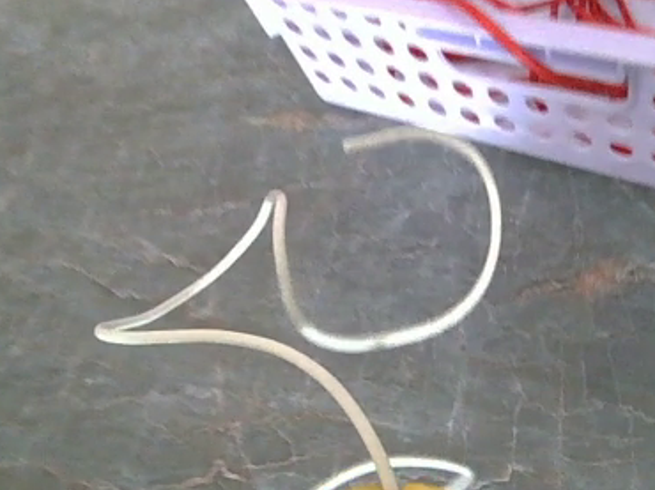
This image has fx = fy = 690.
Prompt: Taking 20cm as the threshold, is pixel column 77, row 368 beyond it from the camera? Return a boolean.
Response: true

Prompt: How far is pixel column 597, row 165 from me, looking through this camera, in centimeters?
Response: 24.8cm

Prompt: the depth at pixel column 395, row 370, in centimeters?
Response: 24.7cm

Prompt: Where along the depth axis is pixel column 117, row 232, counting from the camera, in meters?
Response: 0.335m

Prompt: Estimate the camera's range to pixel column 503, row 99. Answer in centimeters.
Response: 24.2cm

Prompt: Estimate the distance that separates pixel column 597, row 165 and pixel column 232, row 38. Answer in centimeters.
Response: 21.7cm

